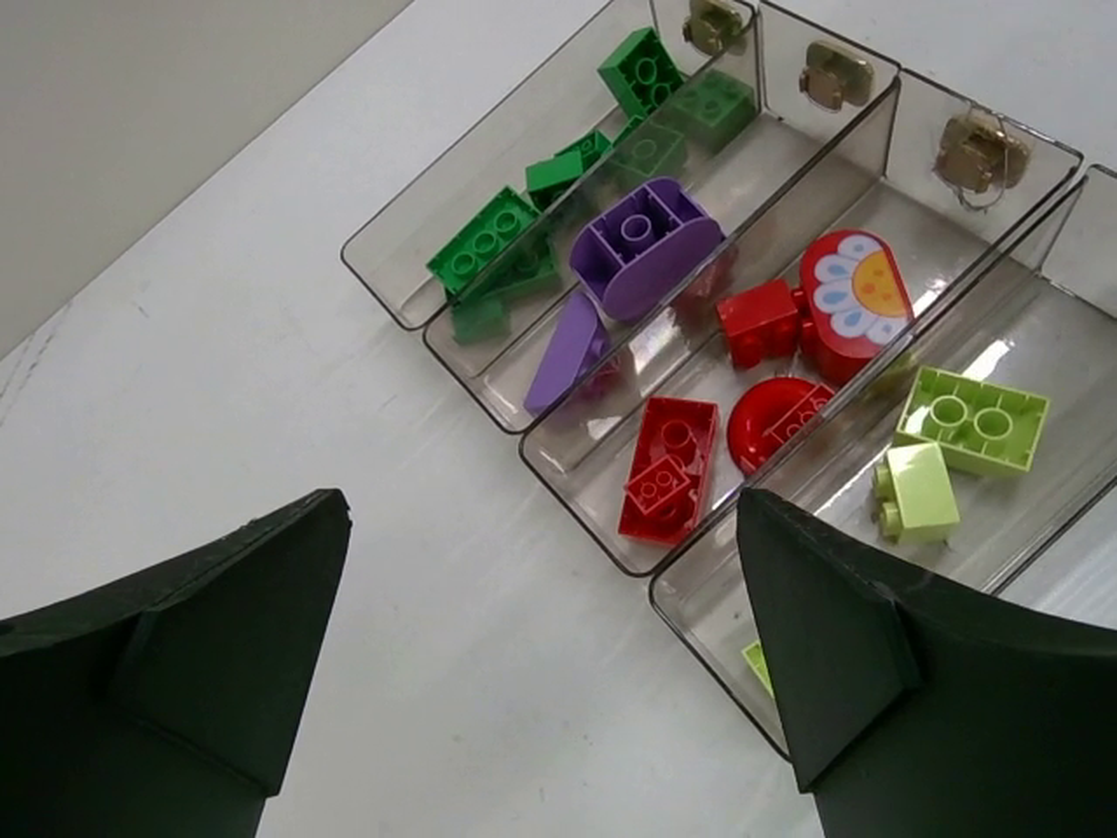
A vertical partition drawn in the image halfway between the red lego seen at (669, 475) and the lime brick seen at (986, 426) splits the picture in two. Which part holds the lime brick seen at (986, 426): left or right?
right
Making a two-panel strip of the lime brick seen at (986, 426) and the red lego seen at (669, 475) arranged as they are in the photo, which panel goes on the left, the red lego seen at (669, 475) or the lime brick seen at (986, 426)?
the red lego
